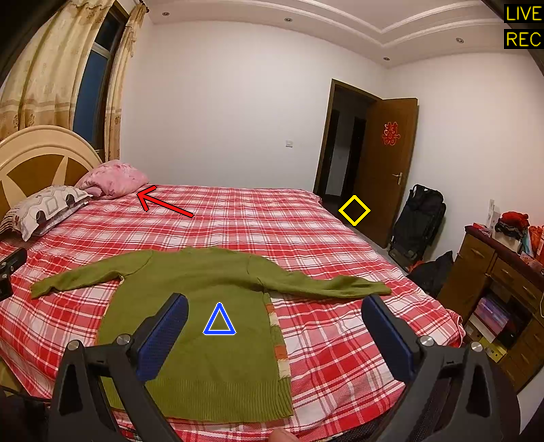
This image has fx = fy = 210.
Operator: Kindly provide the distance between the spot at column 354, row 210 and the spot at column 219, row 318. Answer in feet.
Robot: 10.1 ft.
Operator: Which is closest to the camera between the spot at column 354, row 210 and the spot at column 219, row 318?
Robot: The spot at column 219, row 318.
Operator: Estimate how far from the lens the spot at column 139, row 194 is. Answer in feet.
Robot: 3.9 ft.
